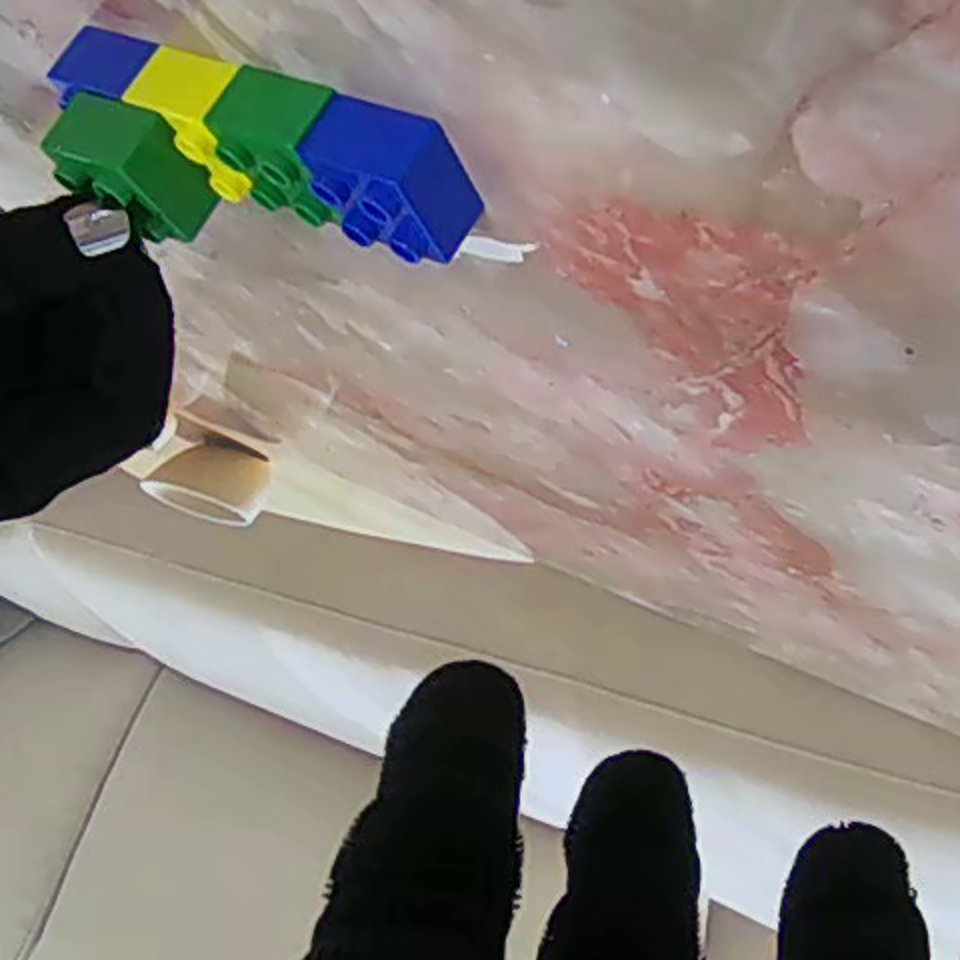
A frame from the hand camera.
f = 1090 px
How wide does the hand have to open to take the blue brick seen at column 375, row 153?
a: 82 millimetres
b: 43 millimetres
b
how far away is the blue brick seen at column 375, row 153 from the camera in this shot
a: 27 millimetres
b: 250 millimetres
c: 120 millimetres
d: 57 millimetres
b
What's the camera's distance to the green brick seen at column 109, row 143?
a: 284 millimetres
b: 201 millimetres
a
